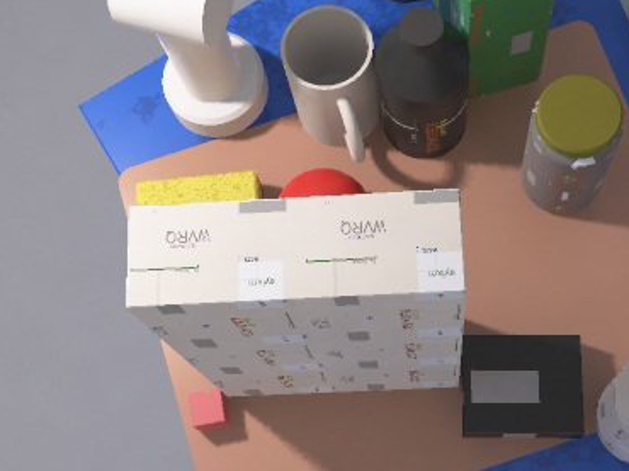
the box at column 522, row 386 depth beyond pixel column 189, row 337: 164 mm
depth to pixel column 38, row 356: 1721 mm
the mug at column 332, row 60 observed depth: 934 mm
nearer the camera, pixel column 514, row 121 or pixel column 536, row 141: pixel column 536, row 141
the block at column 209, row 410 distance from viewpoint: 864 mm
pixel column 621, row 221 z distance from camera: 897 mm
